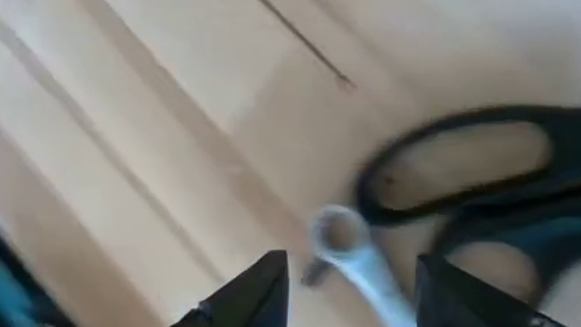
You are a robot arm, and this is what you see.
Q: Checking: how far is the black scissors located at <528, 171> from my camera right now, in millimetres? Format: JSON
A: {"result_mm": 126}
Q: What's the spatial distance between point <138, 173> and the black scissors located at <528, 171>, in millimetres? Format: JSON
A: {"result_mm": 146}
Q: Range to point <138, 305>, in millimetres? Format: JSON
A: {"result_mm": 208}
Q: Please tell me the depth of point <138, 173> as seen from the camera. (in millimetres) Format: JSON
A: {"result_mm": 191}
